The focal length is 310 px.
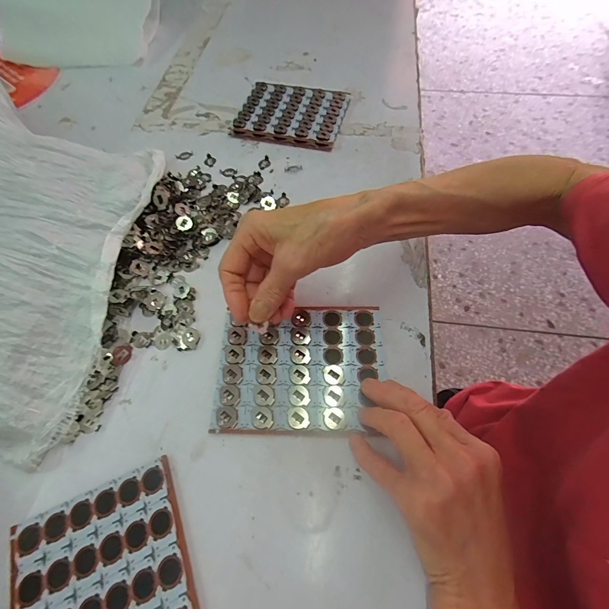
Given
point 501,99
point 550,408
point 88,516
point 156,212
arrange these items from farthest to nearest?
point 501,99, point 156,212, point 550,408, point 88,516

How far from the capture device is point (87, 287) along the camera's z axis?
0.280 metres

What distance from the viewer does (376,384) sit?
0.843 ft

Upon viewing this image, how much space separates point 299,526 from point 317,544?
1.6cm

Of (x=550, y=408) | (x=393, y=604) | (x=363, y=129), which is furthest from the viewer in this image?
(x=363, y=129)

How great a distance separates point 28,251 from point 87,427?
0.162 metres

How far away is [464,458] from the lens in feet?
0.649

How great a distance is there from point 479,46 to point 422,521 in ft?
9.528

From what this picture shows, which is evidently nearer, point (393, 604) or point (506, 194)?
point (393, 604)

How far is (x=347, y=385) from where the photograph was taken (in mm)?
264

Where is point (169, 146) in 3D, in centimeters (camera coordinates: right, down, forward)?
(-18.9, -22.0, 43.0)

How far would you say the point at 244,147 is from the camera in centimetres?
42.4

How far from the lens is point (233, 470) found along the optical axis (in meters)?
0.242

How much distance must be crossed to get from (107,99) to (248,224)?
47.0cm

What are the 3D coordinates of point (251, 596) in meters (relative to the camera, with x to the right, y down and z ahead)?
(-0.035, 0.195, 0.206)

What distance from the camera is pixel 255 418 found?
0.253 meters

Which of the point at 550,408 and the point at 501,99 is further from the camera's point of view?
the point at 501,99

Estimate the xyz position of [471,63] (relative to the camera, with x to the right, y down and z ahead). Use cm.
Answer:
(107.3, -154.3, 197.7)

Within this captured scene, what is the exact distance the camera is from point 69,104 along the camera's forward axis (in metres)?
0.495

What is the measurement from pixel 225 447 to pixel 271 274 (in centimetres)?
14.6

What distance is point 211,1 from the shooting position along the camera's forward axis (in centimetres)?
64.2

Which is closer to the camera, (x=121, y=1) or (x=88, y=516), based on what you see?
(x=88, y=516)

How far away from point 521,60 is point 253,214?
107.75 inches
